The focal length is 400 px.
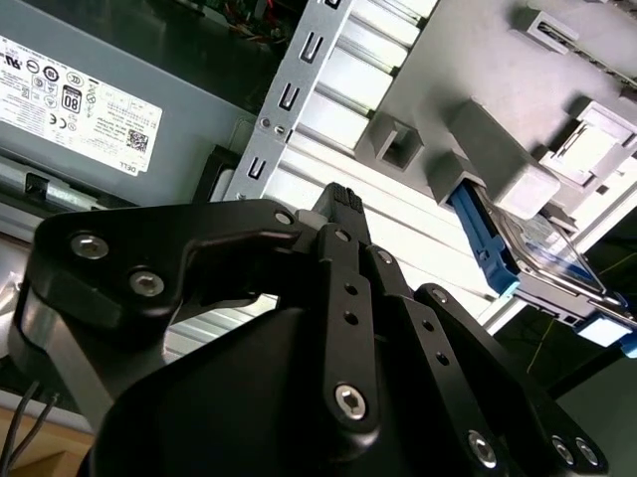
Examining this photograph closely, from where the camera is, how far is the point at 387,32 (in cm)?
30.8

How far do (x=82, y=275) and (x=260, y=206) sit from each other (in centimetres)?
5.6

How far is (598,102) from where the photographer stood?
0.319 metres

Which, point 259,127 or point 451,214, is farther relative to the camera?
point 451,214

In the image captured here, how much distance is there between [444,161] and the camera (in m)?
0.357

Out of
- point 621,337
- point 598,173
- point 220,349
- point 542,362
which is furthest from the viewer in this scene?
point 542,362

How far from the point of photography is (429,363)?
80 millimetres

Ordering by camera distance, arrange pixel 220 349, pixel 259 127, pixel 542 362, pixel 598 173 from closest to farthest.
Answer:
1. pixel 220 349
2. pixel 259 127
3. pixel 598 173
4. pixel 542 362

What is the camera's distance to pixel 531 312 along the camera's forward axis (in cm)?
153.8

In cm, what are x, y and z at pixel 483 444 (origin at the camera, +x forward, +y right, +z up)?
(6.7, 2.8, -3.6)

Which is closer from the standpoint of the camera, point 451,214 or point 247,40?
point 247,40

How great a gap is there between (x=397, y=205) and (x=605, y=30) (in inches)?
8.23

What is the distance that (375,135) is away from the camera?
34.2cm

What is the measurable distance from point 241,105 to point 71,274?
14.2 centimetres

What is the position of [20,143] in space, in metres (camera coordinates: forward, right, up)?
(0.203, -0.155, 0.049)

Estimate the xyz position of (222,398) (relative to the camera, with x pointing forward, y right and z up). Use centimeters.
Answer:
(6.3, -1.5, -2.6)

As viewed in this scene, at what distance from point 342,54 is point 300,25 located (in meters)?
0.179

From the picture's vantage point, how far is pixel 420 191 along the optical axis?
38.0cm

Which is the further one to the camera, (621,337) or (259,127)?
(621,337)

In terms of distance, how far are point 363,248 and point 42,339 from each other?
3.50 inches

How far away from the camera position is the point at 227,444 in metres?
0.057

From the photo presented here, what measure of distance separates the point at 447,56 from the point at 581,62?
4.09 inches

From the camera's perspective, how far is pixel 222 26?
0.970 ft
